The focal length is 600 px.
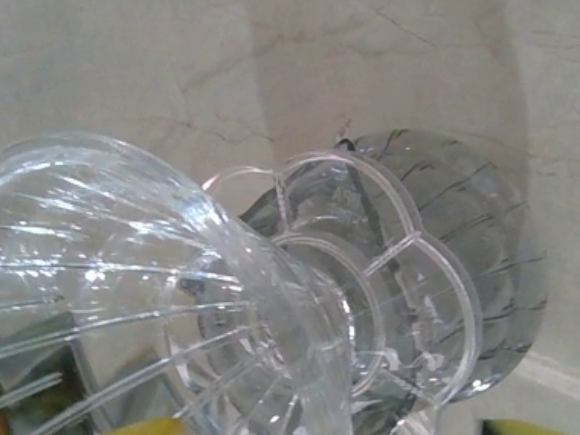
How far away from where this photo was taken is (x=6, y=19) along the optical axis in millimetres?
377

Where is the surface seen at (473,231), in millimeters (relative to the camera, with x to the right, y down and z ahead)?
(73, 5, 234)

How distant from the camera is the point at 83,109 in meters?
0.35

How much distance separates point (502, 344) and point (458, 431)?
48 mm

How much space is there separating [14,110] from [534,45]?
12.38 inches

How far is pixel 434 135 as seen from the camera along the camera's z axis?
241 mm

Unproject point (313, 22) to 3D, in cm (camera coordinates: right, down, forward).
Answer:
(1.1, -8.5, 26.3)

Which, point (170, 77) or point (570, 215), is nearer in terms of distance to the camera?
point (570, 215)

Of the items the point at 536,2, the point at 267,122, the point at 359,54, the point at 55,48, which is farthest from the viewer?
the point at 55,48

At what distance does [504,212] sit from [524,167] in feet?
0.06

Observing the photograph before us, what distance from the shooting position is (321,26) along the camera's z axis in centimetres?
26.1

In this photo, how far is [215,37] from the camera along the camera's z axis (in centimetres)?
29.3

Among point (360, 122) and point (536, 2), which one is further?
point (360, 122)

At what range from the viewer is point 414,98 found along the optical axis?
9.57 inches

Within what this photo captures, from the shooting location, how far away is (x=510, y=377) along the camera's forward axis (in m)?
0.24

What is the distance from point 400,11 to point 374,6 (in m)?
0.01

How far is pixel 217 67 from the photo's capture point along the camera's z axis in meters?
0.29

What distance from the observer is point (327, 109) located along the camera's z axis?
0.27 meters

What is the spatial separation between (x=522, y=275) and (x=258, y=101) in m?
0.14

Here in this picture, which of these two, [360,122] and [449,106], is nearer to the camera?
[449,106]

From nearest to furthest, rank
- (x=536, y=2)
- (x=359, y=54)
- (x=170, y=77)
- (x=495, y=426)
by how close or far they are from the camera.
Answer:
(x=495, y=426) < (x=536, y=2) < (x=359, y=54) < (x=170, y=77)

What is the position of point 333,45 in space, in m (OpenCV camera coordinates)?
(0.019, -0.075, 0.259)

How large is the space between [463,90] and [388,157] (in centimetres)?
4.1
